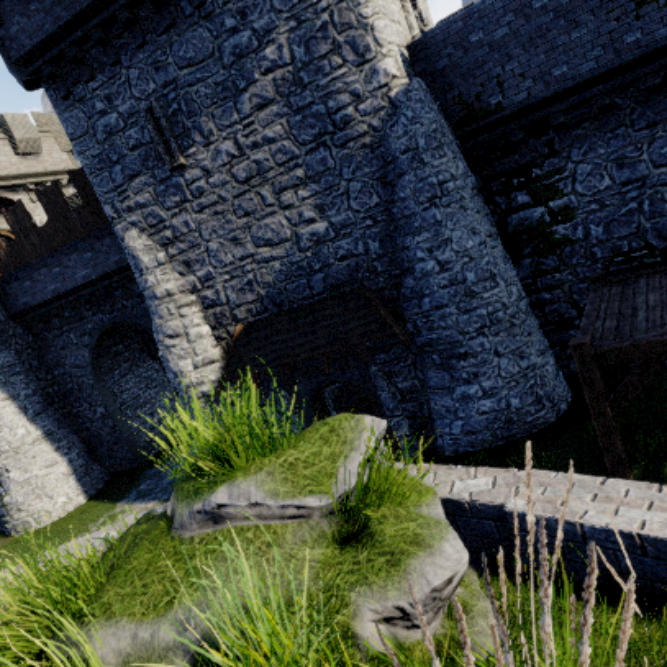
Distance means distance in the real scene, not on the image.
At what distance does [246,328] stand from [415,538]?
12.5 m

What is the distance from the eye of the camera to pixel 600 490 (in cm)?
367

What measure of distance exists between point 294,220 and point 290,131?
7.31 ft

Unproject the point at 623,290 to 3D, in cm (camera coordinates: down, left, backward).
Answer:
(-92, -631, -1115)

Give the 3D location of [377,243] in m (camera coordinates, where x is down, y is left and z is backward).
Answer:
(-2.34, -1.18, -13.60)

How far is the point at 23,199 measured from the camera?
25.6 meters

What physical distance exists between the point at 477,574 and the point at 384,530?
973mm

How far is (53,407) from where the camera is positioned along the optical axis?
24.1 metres

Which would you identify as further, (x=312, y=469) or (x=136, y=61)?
(x=136, y=61)

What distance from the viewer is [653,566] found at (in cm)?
322

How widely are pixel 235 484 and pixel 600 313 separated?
358 inches

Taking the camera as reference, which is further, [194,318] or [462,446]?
[194,318]

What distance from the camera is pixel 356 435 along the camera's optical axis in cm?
430

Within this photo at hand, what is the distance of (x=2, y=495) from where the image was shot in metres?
22.4

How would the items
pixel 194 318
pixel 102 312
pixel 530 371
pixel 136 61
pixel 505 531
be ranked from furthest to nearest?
pixel 102 312 > pixel 194 318 > pixel 136 61 > pixel 530 371 > pixel 505 531

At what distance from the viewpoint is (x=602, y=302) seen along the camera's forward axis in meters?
11.0

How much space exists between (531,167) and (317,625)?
42.4 ft

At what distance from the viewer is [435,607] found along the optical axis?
11.4 feet

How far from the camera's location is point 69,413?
81.1 feet

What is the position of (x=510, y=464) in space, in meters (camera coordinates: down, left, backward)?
(3.05, -4.14, -12.06)

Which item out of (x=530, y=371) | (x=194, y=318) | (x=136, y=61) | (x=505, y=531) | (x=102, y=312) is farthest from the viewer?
(x=102, y=312)

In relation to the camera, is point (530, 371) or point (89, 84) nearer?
point (530, 371)

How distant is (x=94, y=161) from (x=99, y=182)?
1.99 ft
